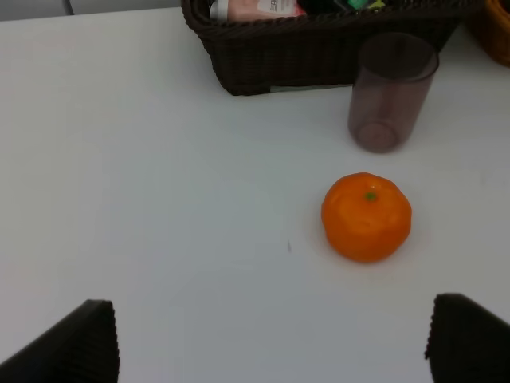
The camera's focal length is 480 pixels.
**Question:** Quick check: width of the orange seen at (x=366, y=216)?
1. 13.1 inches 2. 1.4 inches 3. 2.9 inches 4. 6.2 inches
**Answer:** 3. 2.9 inches

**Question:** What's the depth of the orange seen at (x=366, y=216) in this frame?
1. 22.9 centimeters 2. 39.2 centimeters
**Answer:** 2. 39.2 centimeters

